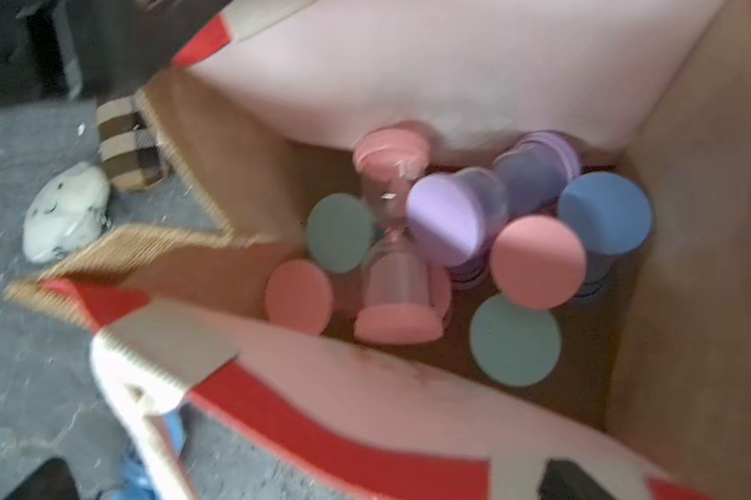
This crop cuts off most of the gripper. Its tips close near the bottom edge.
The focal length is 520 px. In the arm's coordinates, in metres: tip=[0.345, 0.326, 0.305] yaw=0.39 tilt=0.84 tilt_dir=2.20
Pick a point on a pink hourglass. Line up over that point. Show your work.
Pink hourglass: pixel (391, 242)
Where the gripper would land: (429, 414)
Offset right in the image ≈ -0.007 m
Offset up in the image ≈ 0.084 m
Image right, in the arm's axes = (cos(yaw), sin(yaw)) = (cos(0.39), sin(0.39)) = (0.925, 0.380)
Image up, in the arm's axes = (-sin(yaw), cos(yaw)) = (-0.380, 0.925)
Move = offset right * image right + offset up * image up = -0.007 * (0.925, 0.380) + 0.084 * (-0.380, 0.925) = (-0.038, 0.075) m
Target = tip + move = (0.345, 0.326) + (-0.038, 0.075) = (0.307, 0.401) m
Length of the move = sqrt((-0.038)^2 + 0.075^2) = 0.084 m
Lined up before moving (within 0.02 m)? 0.084 >= 0.02, so no
